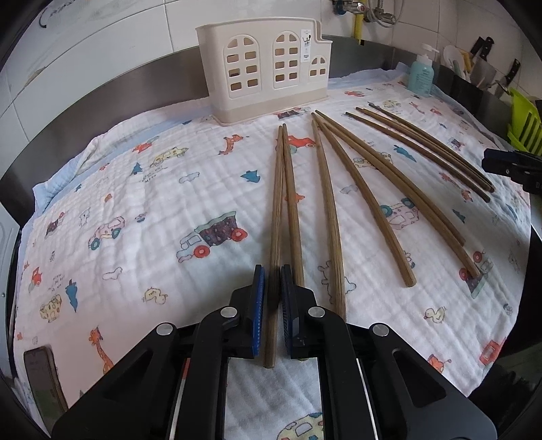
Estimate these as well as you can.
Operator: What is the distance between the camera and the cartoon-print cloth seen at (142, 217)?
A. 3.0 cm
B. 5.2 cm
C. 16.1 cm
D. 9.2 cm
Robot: C.
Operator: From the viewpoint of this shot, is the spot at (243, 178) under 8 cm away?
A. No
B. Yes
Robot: A.
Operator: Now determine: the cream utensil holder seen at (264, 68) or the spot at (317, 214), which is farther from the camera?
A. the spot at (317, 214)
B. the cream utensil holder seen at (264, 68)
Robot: B.
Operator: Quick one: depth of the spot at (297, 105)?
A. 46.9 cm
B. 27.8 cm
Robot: B.
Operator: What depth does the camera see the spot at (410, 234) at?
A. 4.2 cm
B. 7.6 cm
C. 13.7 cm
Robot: C.
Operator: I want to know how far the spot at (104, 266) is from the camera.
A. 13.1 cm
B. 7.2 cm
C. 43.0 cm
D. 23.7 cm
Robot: A.
